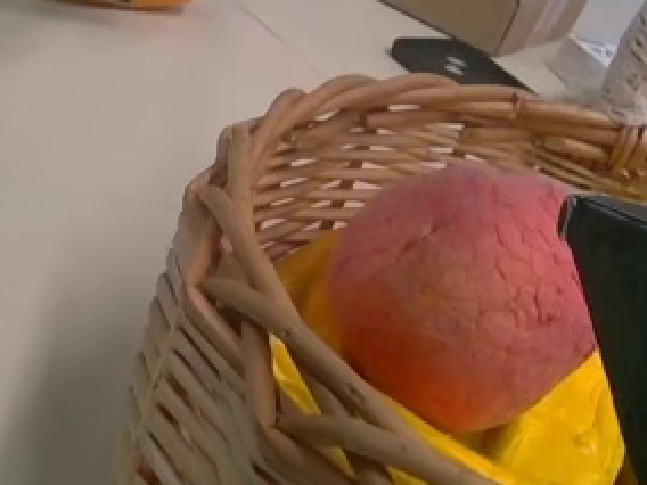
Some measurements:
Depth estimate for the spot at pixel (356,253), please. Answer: around 20.4 centimetres
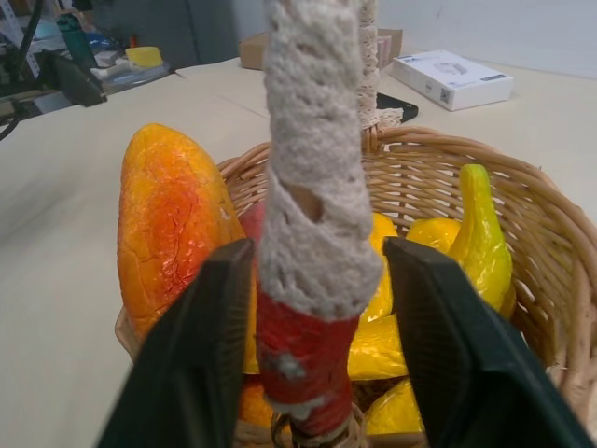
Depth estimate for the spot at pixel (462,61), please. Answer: around 56.3 centimetres
